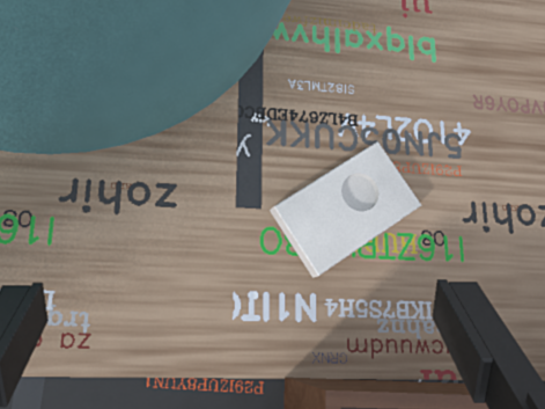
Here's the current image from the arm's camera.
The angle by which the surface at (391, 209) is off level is 0 degrees.
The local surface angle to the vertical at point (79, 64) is 1 degree.
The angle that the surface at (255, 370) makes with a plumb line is 90 degrees.
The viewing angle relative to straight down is 17 degrees.
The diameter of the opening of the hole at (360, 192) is 2 cm.
